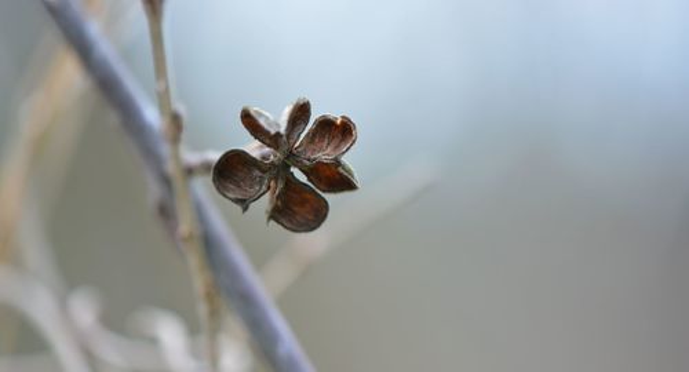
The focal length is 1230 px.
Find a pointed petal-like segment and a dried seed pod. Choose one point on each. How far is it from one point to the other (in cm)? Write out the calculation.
Pointed petal-like segment: at (327, 138), depth: about 9.9 cm
Dried seed pod: at (284, 156), depth: about 10.0 cm
Difference in the image plane: about 0.4 cm
Depth difference = 10.0 - 9.9 = 0.1 cm
Total distance = sqrt(difference in the image plane^2 + depth difference^2) = sqrt(0.4^2 + 0.1^2) = 0.4 cm
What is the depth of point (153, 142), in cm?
14.9
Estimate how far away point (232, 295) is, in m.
0.14
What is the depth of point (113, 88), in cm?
14.6
